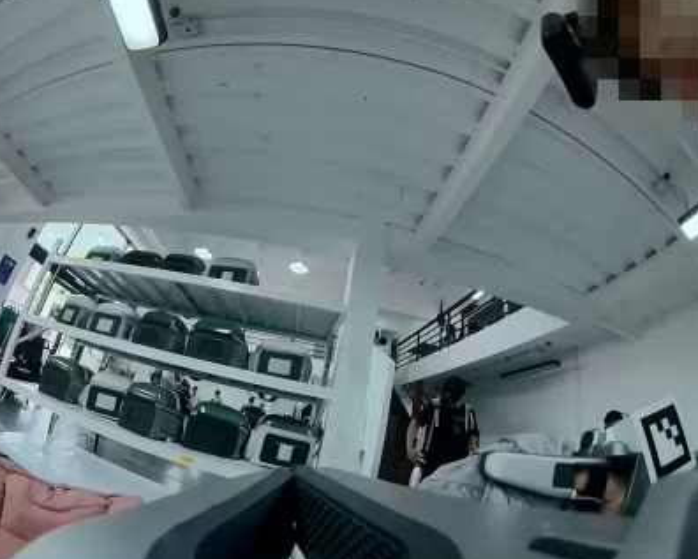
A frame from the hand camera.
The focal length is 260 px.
Out of the surface at (90,503) and the surface at (164,208), the one further from the camera is the surface at (164,208).
The surface at (268,150) lies at roughly 1.70m from the camera.
A straight line from the surface at (131,168) to the surface at (268,150) would be 1.26m long.
The surface at (358,189) appears at a camera distance of 1.94m.
